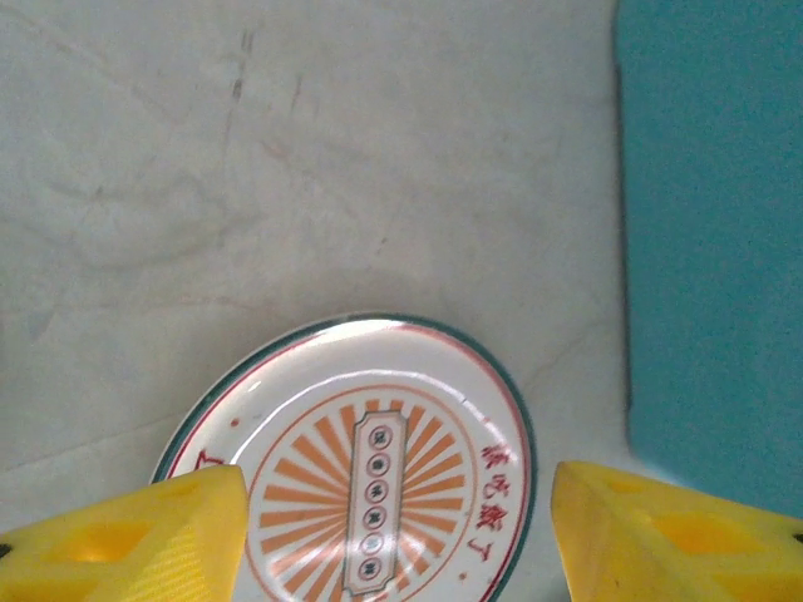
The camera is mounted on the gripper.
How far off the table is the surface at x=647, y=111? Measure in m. 0.024
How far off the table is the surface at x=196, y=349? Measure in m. 0.000
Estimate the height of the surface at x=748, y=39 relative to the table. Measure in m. 0.073
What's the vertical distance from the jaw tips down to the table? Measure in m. 0.123
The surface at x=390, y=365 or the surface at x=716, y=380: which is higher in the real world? surface at x=716, y=380
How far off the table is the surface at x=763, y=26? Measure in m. 0.079
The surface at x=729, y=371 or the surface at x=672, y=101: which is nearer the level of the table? surface at x=672, y=101
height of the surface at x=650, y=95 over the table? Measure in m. 0.026
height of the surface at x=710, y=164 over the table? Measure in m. 0.058
